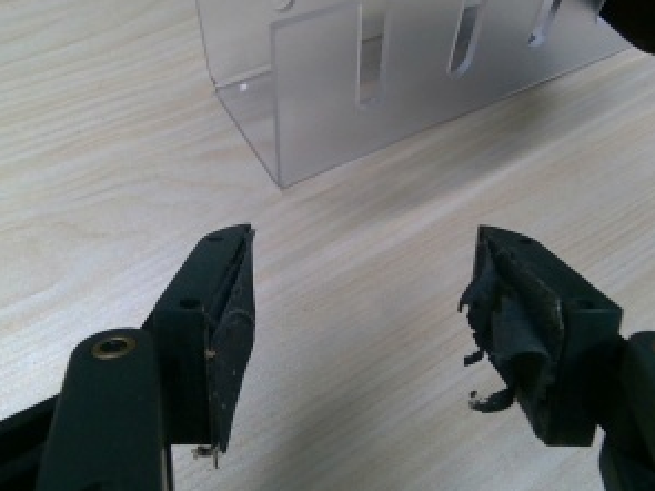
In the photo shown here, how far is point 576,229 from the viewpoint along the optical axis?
176mm

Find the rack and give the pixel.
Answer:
(376,74)

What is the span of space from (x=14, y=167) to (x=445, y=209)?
0.164 meters

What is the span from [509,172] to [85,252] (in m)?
0.160

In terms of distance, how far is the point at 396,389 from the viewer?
141 millimetres

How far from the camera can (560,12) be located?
0.598 feet

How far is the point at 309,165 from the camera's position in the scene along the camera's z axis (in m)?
0.177

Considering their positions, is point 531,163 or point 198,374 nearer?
point 198,374

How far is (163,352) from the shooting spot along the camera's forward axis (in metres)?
0.073

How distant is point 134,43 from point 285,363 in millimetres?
174

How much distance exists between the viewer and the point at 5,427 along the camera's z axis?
0.064 meters

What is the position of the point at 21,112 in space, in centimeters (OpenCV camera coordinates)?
(-12.8, -5.6, 19.8)

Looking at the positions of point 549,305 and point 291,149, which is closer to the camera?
point 549,305

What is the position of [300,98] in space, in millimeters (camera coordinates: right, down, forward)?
(-8, -46, 149)

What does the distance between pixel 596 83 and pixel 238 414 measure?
0.213 meters

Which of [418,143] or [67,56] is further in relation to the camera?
[67,56]

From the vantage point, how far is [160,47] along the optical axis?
0.225 meters

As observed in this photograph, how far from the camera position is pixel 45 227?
16.7cm
